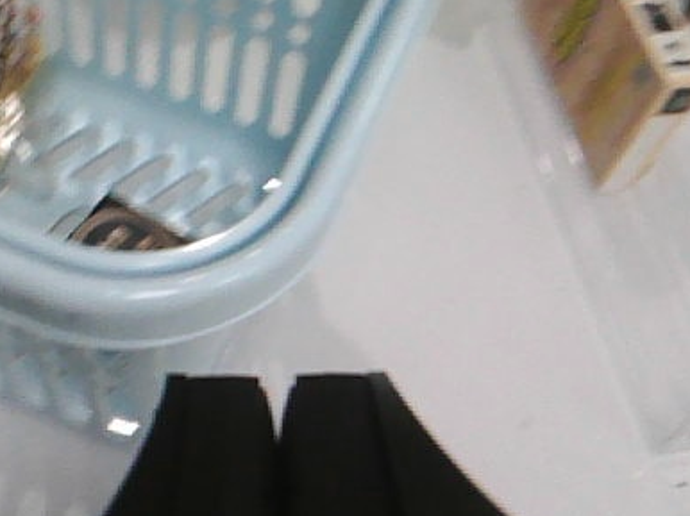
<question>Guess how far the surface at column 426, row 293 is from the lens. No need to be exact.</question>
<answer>Roughly 0.44 m.</answer>
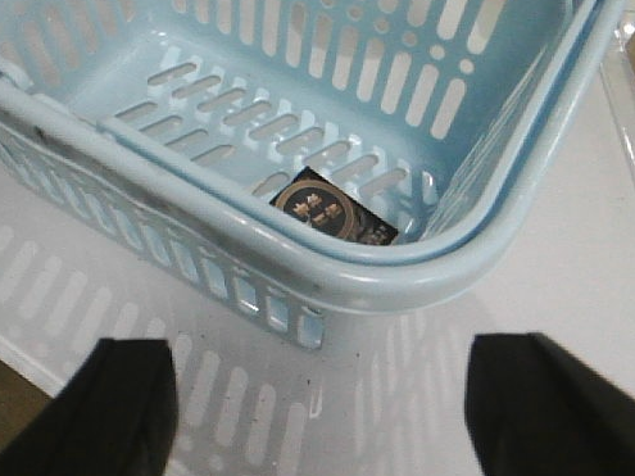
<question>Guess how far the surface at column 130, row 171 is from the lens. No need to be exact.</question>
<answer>Roughly 0.21 m.</answer>
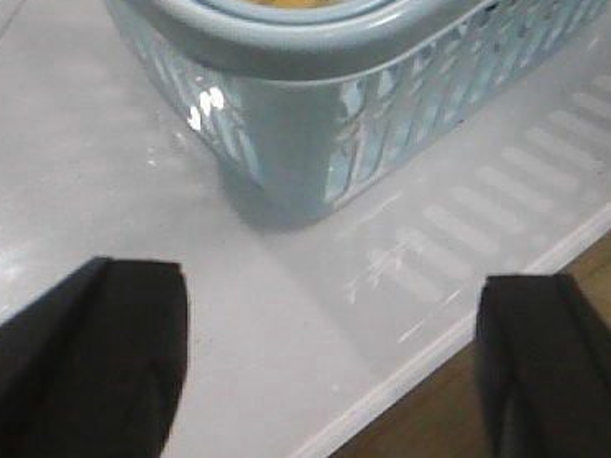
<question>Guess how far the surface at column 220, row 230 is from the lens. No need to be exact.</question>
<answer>Roughly 0.41 m.</answer>
